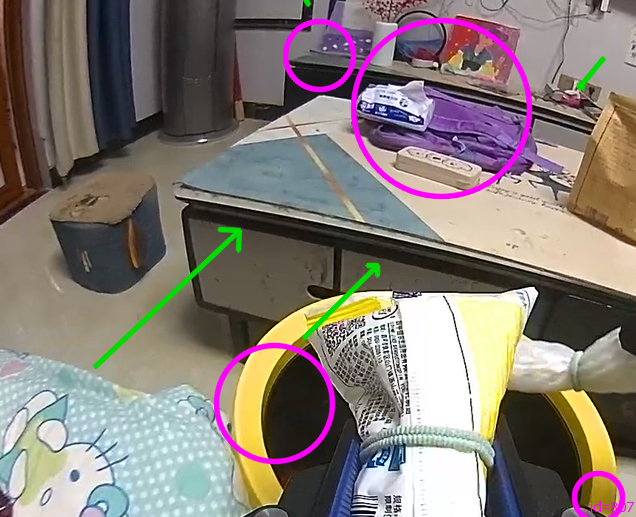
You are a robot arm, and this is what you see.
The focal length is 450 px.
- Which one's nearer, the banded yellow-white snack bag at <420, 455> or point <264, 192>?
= banded yellow-white snack bag at <420, 455>
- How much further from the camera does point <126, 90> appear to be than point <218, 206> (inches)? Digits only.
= 45.4
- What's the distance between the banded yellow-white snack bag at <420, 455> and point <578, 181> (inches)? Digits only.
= 30.7
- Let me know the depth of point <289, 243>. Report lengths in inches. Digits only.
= 29.2
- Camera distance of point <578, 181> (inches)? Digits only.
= 27.9
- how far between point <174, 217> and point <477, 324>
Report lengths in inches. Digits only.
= 61.2
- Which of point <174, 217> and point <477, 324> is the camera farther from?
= point <174, 217>
